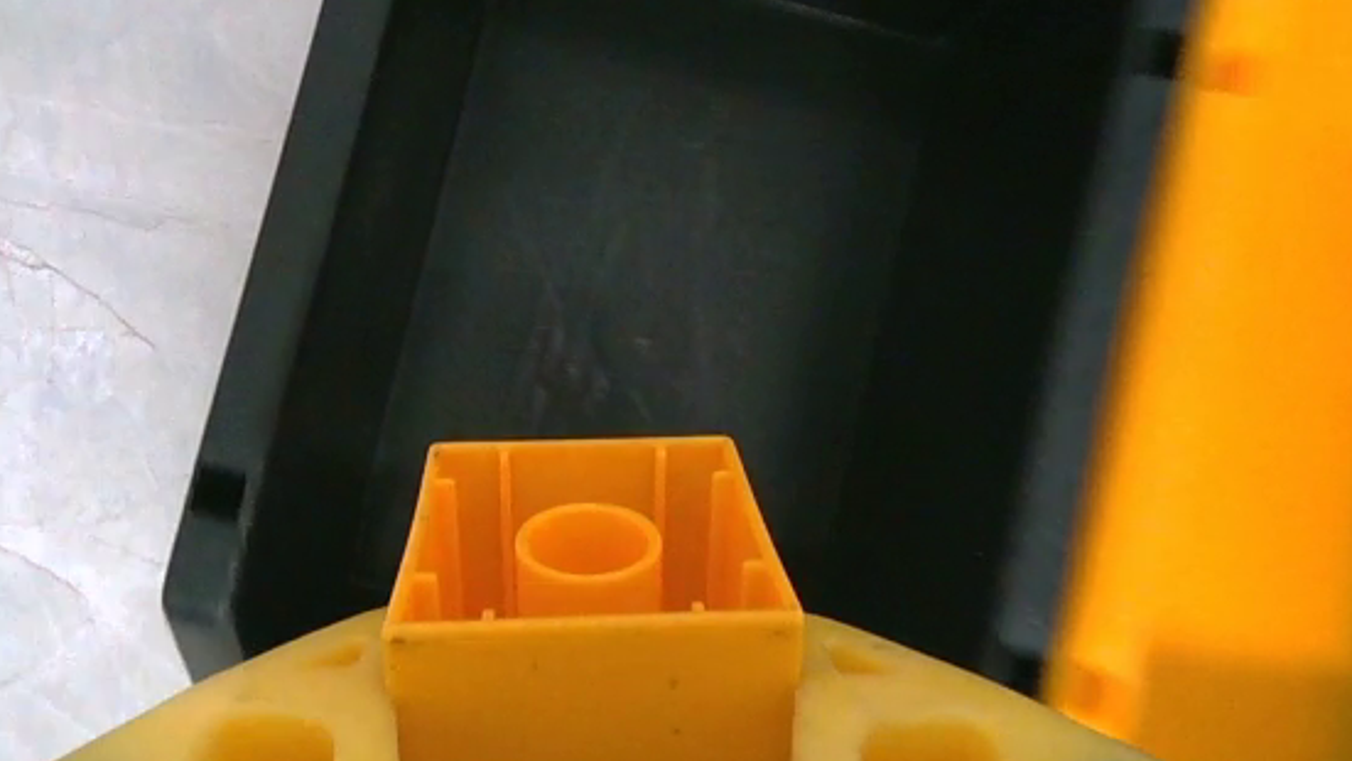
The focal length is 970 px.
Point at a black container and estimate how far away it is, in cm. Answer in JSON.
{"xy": [734, 92], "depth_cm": 20.9}
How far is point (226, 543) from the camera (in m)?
0.128
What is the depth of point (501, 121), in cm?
20.7
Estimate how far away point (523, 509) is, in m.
0.093
